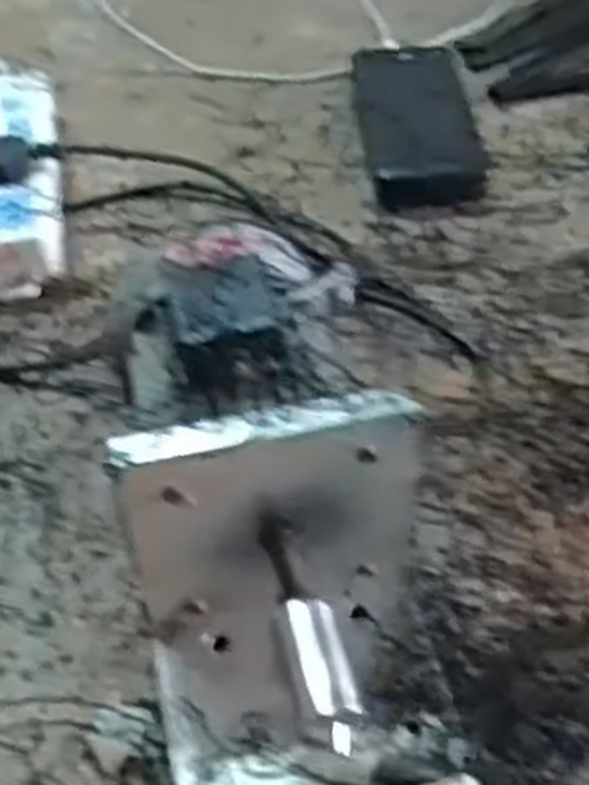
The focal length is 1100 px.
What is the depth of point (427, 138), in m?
0.718
